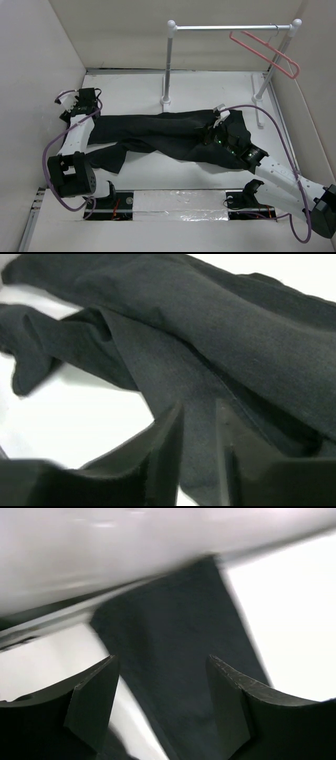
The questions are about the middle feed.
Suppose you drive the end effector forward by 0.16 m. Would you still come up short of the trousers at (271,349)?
No
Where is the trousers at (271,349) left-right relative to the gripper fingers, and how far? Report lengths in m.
0.065 m to the right
